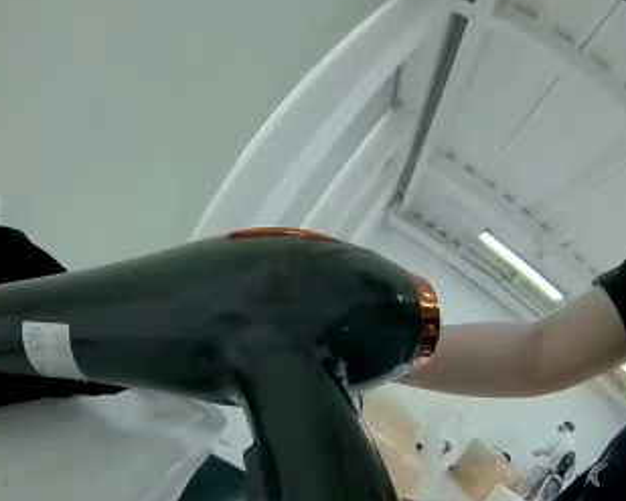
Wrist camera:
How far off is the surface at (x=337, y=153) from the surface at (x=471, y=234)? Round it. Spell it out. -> two hundred seventy-four centimetres
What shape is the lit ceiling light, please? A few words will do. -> Long, straight and narrow
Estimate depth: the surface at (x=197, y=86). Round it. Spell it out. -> eighty-nine centimetres
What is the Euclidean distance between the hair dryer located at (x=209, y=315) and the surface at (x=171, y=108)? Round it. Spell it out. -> ninety-two centimetres
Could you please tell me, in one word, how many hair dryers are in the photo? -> One
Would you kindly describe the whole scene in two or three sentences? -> A dark hair dryer with shiny copper-coloured trim fills much of the view, with a pale label on its barrel. Behind it, a person's bare arm reaches in from the right. The room has pale walls, a white ceiling with a lit light, and some brown boxes in the background.
